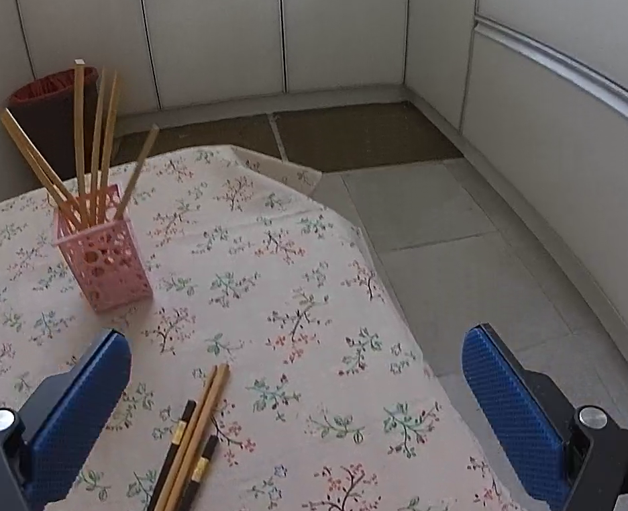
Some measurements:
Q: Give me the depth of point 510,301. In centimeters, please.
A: 72
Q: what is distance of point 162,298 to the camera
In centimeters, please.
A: 40
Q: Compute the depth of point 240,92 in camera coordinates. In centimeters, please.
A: 122
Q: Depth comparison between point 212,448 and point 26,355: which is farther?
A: point 26,355
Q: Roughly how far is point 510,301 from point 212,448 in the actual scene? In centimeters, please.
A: 63
